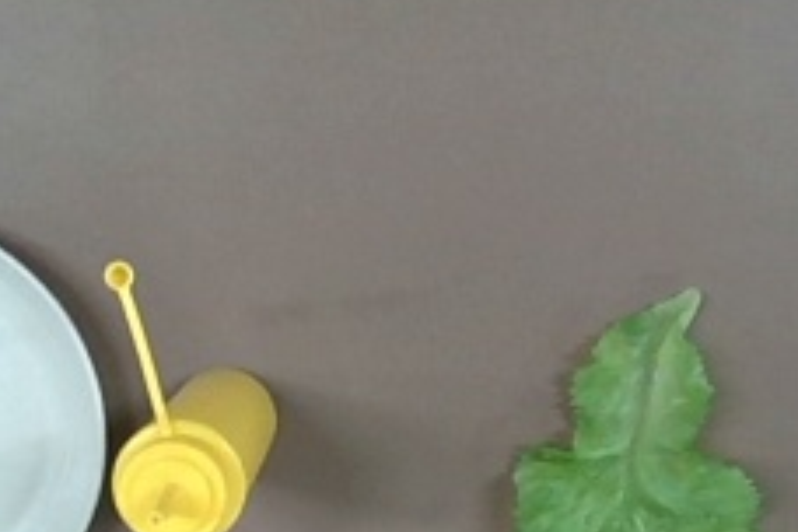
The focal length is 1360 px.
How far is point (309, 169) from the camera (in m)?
0.603
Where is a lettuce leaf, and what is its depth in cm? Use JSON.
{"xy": [638, 495], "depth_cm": 61.0}
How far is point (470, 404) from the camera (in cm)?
62.1
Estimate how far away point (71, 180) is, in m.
0.603
